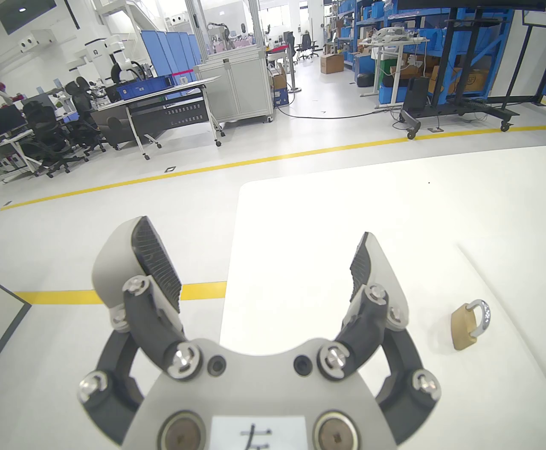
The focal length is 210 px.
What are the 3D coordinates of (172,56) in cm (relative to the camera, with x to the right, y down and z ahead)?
(-151.3, -274.7, 314.8)

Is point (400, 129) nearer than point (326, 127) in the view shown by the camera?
Yes

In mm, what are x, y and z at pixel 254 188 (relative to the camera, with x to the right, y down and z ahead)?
(-29, -91, 504)

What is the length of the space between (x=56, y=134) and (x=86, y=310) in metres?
3.315

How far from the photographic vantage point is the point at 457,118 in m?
2.035

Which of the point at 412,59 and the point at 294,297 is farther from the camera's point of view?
the point at 412,59

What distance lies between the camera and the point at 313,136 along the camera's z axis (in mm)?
2336

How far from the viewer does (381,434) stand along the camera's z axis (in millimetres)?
45

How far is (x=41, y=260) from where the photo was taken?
159.0 cm

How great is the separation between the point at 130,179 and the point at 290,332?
9.185ft

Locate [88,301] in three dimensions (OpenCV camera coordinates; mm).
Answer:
(-1088, 470, 1195)

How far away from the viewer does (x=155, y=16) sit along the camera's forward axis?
3972 mm

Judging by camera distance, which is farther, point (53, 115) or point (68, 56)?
point (68, 56)

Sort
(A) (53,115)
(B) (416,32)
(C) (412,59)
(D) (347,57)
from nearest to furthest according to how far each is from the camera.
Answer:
(B) (416,32) < (C) (412,59) < (A) (53,115) < (D) (347,57)

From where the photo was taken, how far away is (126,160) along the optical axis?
2873mm

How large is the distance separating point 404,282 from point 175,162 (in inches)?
106.28

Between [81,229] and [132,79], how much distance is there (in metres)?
2.317

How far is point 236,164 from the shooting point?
2138 millimetres

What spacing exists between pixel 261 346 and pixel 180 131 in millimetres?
3870

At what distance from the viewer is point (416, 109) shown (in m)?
2.116

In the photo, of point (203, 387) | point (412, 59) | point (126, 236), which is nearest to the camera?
point (203, 387)

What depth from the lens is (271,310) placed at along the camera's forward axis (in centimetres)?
28.9

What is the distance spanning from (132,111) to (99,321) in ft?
8.776
